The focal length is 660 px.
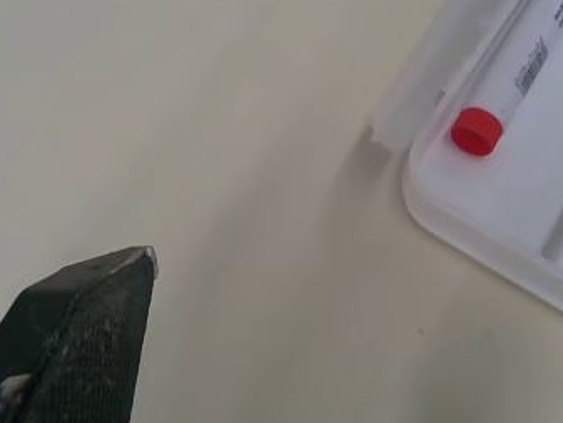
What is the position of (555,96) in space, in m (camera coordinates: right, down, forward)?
(0.084, -0.036, 0.201)

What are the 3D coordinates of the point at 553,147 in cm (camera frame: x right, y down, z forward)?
(8.1, -1.9, 19.5)

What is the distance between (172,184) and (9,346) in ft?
0.44

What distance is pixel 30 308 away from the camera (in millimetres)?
77

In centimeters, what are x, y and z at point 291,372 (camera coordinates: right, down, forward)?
(0.3, 4.3, 17.9)

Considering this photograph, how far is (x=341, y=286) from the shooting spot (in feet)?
0.61

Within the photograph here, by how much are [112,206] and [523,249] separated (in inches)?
4.71

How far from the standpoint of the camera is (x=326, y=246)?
19.1 cm

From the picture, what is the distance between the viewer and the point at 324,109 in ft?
0.68

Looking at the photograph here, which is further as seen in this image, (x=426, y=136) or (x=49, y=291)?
(x=426, y=136)

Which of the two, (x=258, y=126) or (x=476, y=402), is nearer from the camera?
(x=476, y=402)

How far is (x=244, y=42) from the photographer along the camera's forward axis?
22.0 cm

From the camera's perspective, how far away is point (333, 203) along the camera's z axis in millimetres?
195

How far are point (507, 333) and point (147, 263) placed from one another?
112 millimetres

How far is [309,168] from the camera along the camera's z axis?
0.656 ft

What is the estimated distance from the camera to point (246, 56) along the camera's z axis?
0.22 meters

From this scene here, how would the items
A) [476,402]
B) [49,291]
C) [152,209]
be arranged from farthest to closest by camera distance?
[152,209]
[476,402]
[49,291]

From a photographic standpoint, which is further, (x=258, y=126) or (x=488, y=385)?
(x=258, y=126)

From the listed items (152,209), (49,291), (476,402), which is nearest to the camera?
(49,291)

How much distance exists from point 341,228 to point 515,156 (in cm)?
5.6

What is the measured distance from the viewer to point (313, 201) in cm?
19.6

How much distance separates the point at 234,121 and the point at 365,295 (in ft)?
0.22
